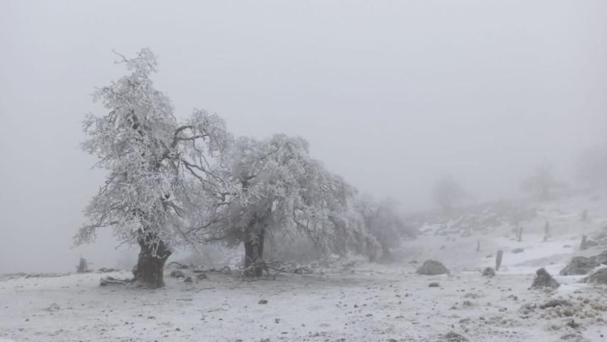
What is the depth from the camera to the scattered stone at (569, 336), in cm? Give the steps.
Edge pixels: (559, 337), (582, 337)
Actual span across the line of sight ≈ 33.6 cm
Span in the image = 582 − 559 = 23 px
Focal length ≈ 430 px
Distance from the camera = focal length × actual span / span in the image = 430 × 33.6 / 23 = 628.2 cm
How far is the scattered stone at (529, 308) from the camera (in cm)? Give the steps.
Edge pixels: (519, 311), (537, 305)
Actual span across the line of sight ≈ 37.1 cm
Span in the image = √((537 − 519)² + (311 − 305)²) = 19 px
Distance from the camera = focal length × actual span / span in the image = 430 × 37.1 / 19 = 839.6 cm
